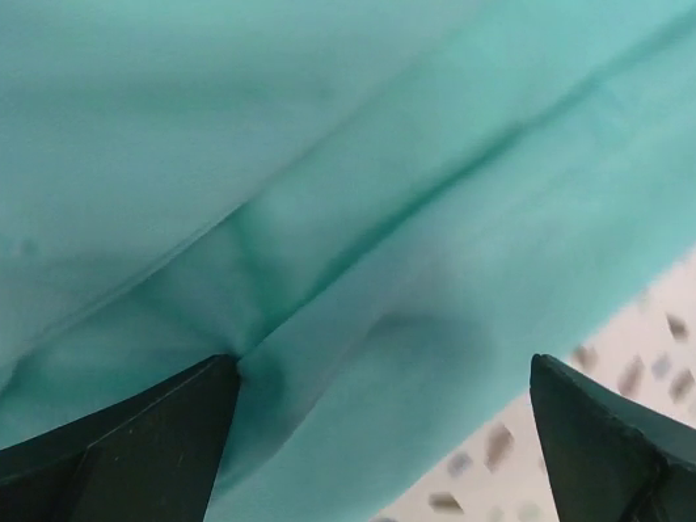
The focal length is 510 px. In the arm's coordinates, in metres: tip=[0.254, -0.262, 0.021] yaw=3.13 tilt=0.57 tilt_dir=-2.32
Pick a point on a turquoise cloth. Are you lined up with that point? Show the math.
Turquoise cloth: pixel (380, 182)
Going straight down, the gripper lands at: (365, 345)
Offset right in the image ≈ 0.006 m
Offset up in the image ≈ 0.051 m
Image right, in the arm's axes = (cos(yaw), sin(yaw)) = (cos(3.13), sin(3.13)) = (-1.000, 0.012)
Image up, in the arm's axes = (-sin(yaw), cos(yaw)) = (-0.012, -1.000)
Move = offset right × image right + offset up × image up = 0.006 × (-1.000, 0.012) + 0.051 × (-0.012, -1.000) = (-0.007, -0.051) m
Target = tip + move = (0.254, -0.262) + (-0.007, -0.051) = (0.247, -0.313) m
Length of the move = √((-0.007)² + (-0.051)²) = 0.051 m
Lined up (within 0.02 m)? 0.051 ≥ 0.02, so no
